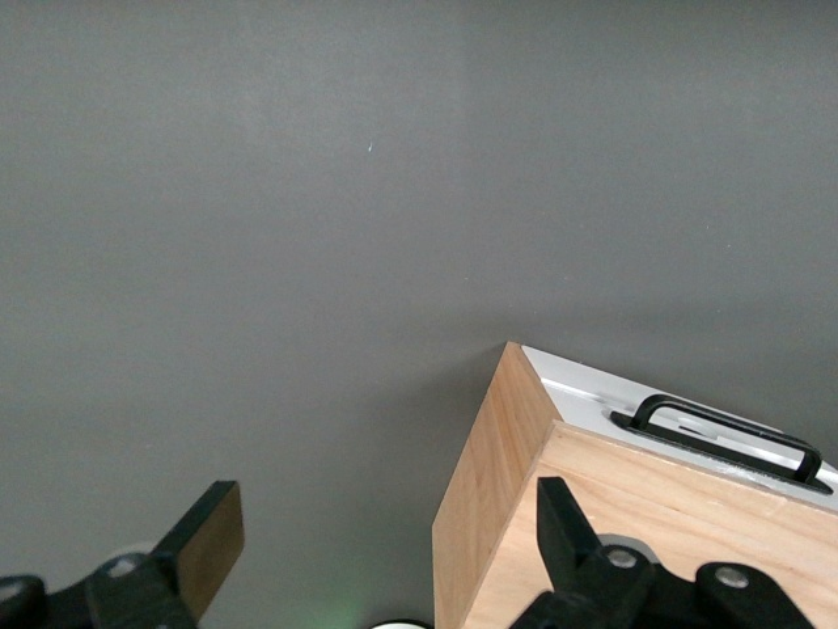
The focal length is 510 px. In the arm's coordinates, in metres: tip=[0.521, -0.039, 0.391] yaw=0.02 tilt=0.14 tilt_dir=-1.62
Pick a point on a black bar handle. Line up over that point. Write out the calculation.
Black bar handle: pixel (809, 464)
Going straight down, the gripper lands at: (416, 295)
Gap right in the picture ≈ 0.339 m
Gap up in the picture ≈ -0.127 m
Picture right, in the arm's axes = (cos(yaw), sin(yaw)) = (cos(0.02), sin(0.02)) = (1.000, 0.020)
Picture up, in the arm's axes = (-sin(yaw), cos(yaw)) = (-0.020, 1.000)
Move = gap right * picture right + gap up * picture up = 0.339 * (1.000, 0.020) + (-0.127) * (-0.020, 1.000) = (0.342, -0.120) m
New position = tip + move = (0.521, -0.039) + (0.342, -0.120) = (0.863, -0.159) m
Distance to move = sqrt(0.342^2 + (-0.120)^2) = 0.362 m
Already lined up (within 0.02 m)? 0.362 >= 0.02, so no
